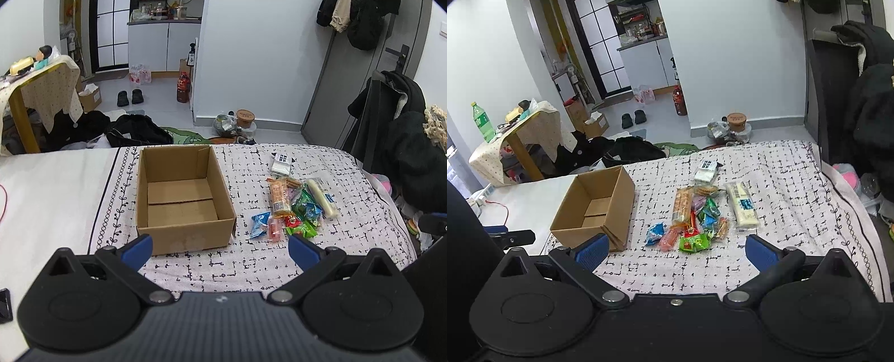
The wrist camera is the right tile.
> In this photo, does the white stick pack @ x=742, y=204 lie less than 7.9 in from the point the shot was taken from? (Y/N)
N
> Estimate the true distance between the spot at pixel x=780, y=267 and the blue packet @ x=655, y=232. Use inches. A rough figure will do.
Just about 15 in.
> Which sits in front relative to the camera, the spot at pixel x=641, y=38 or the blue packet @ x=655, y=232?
The blue packet @ x=655, y=232 is closest.
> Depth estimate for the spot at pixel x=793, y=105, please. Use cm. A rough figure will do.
About 134 cm from the camera.
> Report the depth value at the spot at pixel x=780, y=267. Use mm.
Depth: 70 mm.
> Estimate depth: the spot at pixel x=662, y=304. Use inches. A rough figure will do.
It's 2 in away.
